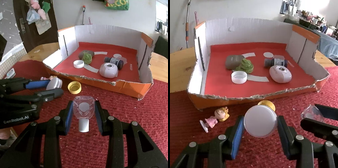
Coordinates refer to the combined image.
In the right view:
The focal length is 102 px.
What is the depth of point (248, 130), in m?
0.110
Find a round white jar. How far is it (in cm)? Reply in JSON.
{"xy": [260, 121], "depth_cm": 11.1}
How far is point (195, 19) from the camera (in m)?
0.736
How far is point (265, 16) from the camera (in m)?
1.053
